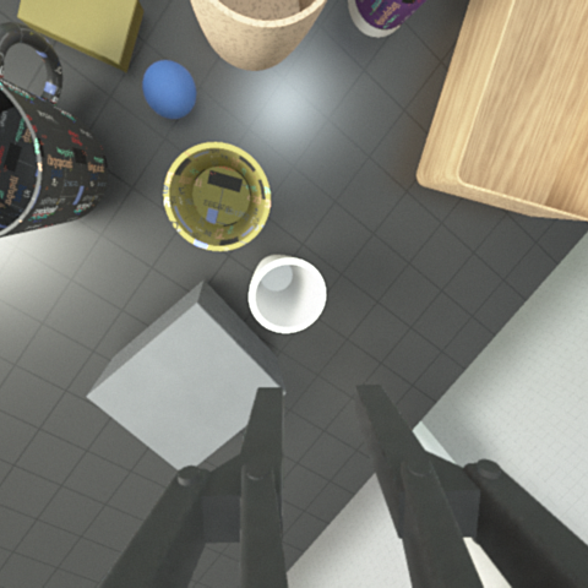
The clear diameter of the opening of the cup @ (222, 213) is 6.1 cm.
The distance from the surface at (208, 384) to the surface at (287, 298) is 10.4 cm.
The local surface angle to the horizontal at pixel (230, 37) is 88°.
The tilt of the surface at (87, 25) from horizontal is 0°.
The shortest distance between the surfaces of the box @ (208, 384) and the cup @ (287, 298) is 2.6 cm.
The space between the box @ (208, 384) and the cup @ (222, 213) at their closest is 4.7 cm.
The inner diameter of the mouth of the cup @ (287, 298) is 5.2 cm.
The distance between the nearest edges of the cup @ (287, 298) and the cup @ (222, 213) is 2.6 cm.
